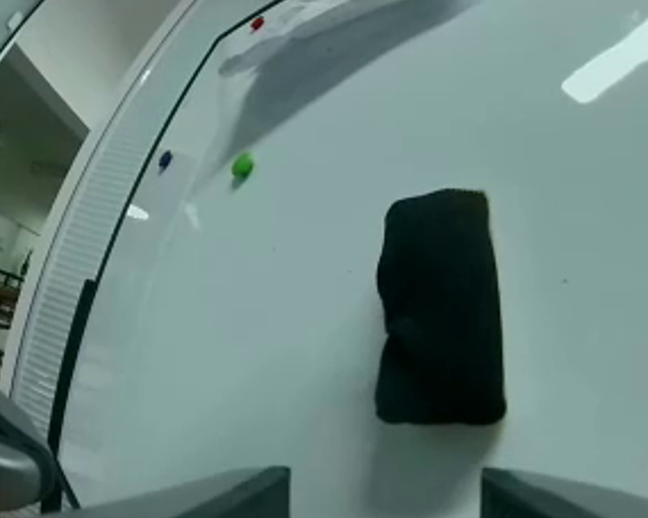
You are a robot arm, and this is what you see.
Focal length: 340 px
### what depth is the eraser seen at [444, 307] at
That's 12.4 centimeters.

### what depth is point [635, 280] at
That's 10.9 centimeters.

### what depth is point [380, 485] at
That's 14.0 centimeters.

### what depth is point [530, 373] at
That's 12.2 centimeters.

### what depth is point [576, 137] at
That's 15.2 centimeters.

